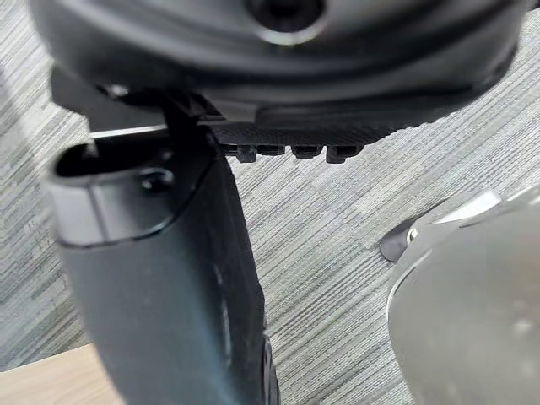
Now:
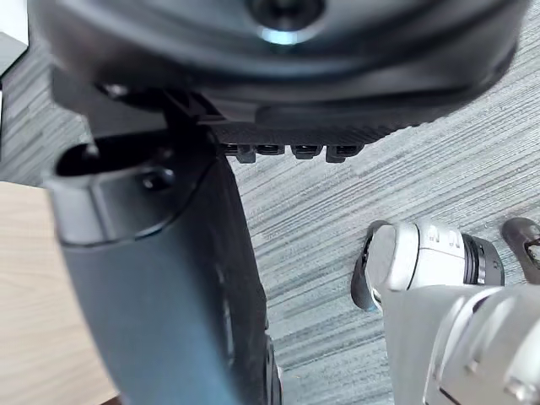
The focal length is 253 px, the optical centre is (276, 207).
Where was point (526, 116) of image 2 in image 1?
[519, 166]
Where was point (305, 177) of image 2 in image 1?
[311, 260]
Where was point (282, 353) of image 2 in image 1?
out of view
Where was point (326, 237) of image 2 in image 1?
[352, 325]
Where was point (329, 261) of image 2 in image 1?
[363, 354]
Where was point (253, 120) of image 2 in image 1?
on the gripper
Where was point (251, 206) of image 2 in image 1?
hidden
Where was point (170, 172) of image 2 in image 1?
on the gripper
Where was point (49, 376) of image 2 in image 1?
out of view
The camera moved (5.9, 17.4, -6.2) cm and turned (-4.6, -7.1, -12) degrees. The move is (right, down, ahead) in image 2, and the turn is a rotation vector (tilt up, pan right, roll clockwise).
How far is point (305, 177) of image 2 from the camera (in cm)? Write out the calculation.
In image 1: (311, 260)
Lens distortion: small
Corrected for the turn = (311, 260) rotated by (4.6, 7.1, 12) degrees = (333, 250)
Disparity in y = 250 - 177 = 73 px
Pixels from centre = 250 - 207 = 43 px
Depth = (focal length * move down - pixels from centre * move ahead) / disparity = (253 * 17.4 - 43 * (-6.2)) / 73 = (4402.2 - (-266.6)) / 73 = 4668.8 / 73 = 64.0 cm
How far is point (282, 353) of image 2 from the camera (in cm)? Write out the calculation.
In image 1: out of view, so can't triangulate
Estimated depth ≈ 60.5 cm
